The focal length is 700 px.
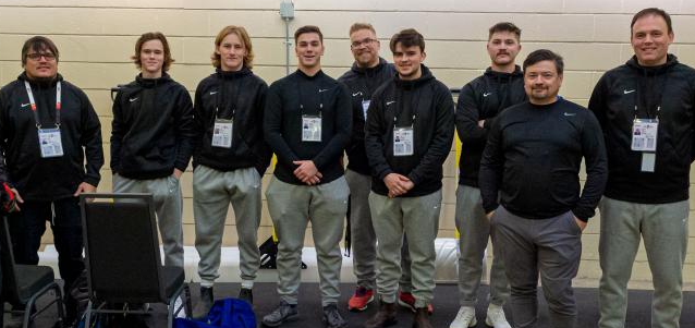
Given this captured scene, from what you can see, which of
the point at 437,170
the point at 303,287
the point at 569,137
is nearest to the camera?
the point at 569,137

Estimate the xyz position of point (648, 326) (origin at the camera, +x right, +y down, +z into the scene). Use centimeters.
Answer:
(165, 89, 383)

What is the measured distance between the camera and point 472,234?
358 centimetres

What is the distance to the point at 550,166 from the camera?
2919mm

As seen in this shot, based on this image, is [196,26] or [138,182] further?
[196,26]

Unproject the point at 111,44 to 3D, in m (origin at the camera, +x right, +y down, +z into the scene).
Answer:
(-1.62, -0.82, 4.78)

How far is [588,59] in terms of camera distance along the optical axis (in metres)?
4.66

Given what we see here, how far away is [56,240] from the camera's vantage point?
3.66 meters

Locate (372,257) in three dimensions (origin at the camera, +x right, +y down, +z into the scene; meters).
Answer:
(0.14, 0.54, 4.05)

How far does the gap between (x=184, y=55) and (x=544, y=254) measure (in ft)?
9.47

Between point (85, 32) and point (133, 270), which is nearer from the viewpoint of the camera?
point (133, 270)

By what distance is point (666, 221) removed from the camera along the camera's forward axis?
121 inches

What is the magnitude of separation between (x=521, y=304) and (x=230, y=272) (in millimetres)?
2204

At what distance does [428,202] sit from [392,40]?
824 mm

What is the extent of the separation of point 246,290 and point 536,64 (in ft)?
6.84

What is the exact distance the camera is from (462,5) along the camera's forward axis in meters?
4.68

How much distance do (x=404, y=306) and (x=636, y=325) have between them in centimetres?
127

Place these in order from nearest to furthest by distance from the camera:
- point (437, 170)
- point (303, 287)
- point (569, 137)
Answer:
point (569, 137)
point (437, 170)
point (303, 287)

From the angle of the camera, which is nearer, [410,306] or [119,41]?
[410,306]

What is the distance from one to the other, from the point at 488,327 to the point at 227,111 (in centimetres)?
181

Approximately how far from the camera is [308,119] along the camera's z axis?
3.61 meters

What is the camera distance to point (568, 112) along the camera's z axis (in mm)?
2972

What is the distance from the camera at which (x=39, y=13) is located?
4.77 m
